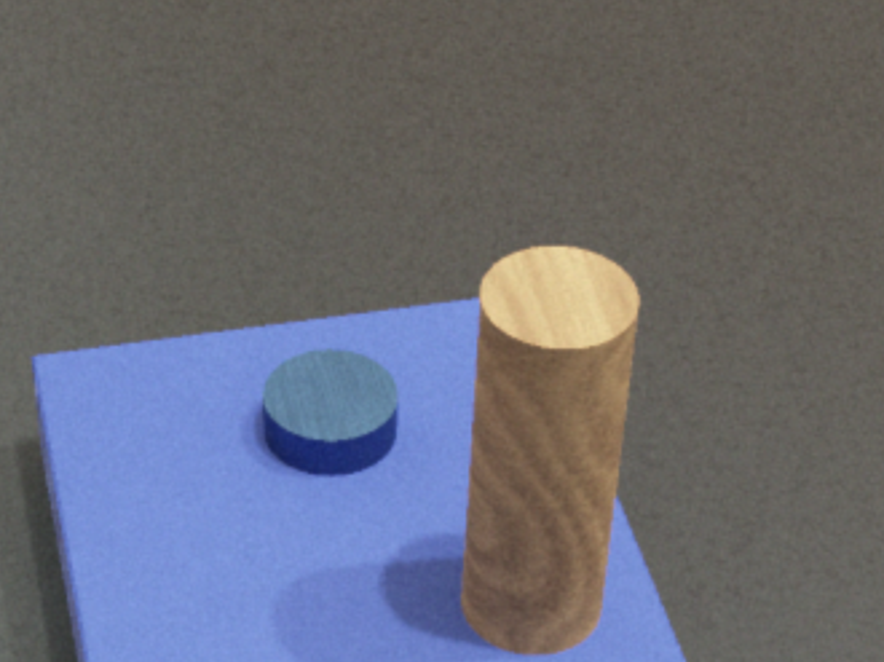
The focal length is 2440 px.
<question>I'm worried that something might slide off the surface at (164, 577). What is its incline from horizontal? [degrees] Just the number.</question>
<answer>0</answer>
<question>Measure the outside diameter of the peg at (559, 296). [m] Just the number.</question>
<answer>0.018</answer>
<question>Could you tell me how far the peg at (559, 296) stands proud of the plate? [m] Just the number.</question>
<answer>0.052</answer>
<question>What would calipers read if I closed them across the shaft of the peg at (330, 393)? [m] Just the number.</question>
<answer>0.019</answer>
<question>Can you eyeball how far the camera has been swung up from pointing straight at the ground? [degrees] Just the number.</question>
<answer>49</answer>
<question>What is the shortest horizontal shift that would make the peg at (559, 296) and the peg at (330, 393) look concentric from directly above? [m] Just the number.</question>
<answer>0.042</answer>
